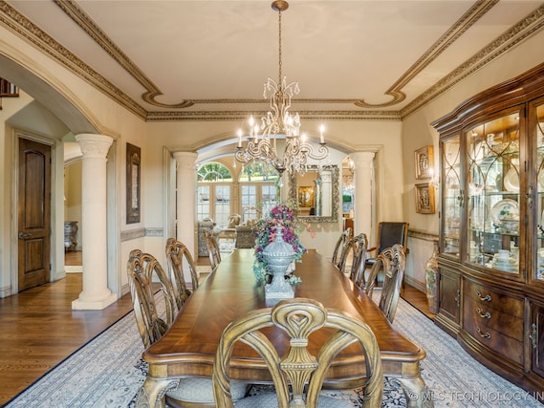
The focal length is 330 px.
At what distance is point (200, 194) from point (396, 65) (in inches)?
436

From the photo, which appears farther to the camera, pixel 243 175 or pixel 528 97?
pixel 243 175

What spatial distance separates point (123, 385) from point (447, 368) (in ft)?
7.98

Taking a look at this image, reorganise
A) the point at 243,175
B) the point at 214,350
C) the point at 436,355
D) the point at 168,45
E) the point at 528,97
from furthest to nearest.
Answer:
the point at 243,175 > the point at 168,45 > the point at 436,355 > the point at 528,97 > the point at 214,350

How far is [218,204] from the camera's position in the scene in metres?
13.8

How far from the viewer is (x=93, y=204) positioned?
4156 millimetres

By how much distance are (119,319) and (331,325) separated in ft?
11.6

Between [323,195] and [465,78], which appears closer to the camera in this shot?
[465,78]

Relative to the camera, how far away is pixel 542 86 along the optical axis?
6.93 feet

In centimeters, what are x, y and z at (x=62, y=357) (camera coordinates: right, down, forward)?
(-175, 129, 280)

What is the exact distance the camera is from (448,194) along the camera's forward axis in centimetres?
331

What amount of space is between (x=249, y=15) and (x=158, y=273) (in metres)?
2.16

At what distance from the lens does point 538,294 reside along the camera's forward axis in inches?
83.6

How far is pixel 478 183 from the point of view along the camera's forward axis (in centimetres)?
284

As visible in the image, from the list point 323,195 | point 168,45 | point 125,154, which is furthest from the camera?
point 323,195

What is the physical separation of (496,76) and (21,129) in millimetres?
6254

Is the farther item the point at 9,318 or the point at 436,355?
the point at 9,318

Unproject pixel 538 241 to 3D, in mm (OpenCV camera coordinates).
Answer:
(1799, 252, 2191)

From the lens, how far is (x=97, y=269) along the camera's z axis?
419cm

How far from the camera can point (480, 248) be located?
9.14 ft

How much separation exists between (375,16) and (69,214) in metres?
10.3

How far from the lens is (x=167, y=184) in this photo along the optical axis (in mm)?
5565

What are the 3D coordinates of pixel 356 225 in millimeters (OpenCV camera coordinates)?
(1450, 362, 5653)
